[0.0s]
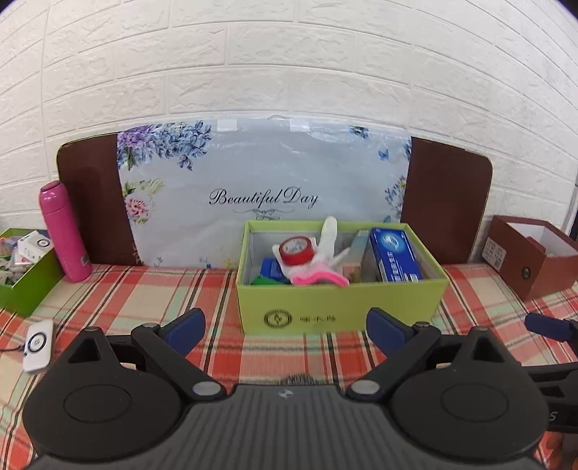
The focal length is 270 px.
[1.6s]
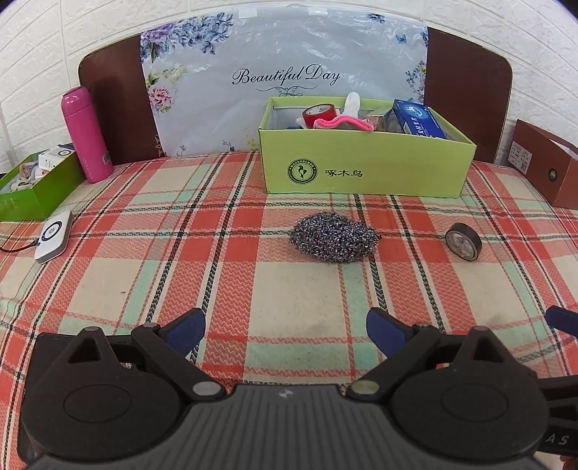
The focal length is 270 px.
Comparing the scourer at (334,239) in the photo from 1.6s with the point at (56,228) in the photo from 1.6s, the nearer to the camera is the scourer at (334,239) in the photo from 1.6s.
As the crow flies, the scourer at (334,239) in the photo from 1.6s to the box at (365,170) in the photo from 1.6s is 0.13 m.
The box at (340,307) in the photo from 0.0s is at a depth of 0.32 m.
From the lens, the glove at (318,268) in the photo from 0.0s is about 0.32 m away.
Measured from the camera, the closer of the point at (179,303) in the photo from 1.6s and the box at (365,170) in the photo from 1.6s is the point at (179,303) in the photo from 1.6s.
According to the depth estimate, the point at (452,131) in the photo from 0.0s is 0.40 m from the camera.
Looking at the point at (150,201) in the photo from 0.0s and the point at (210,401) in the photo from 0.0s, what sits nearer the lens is the point at (210,401) in the photo from 0.0s.
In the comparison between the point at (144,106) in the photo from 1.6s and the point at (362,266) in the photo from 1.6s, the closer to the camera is the point at (362,266) in the photo from 1.6s.
